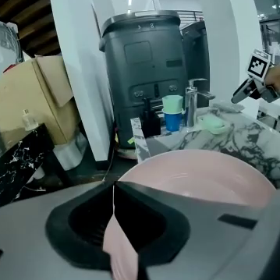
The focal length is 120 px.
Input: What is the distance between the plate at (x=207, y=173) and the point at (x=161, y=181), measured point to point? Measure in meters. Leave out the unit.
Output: 0.083
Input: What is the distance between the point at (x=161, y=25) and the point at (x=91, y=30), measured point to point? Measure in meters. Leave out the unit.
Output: 0.764
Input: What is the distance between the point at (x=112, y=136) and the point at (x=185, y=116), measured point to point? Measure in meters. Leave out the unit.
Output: 0.836
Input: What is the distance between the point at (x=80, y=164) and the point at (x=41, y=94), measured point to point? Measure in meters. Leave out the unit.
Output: 0.763
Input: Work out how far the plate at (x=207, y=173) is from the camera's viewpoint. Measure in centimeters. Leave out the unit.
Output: 20.9
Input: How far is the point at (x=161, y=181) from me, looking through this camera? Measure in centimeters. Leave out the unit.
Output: 22.0
